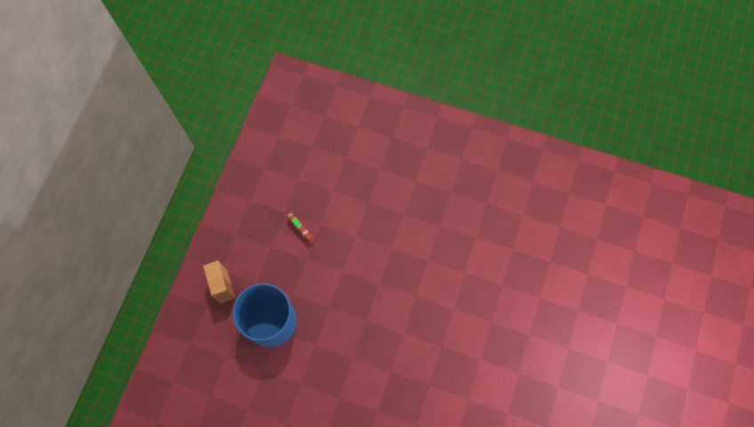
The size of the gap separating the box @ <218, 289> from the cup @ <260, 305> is 0.026 meters.
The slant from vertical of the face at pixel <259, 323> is 90°.
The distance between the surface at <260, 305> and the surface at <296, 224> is 0.135 meters.
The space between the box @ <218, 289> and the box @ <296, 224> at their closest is 0.124 meters.
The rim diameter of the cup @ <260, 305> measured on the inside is 0.076 meters.
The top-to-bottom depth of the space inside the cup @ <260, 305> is 0.082 meters.
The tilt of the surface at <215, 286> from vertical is 90°.
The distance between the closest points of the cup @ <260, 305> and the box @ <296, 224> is 0.095 meters.
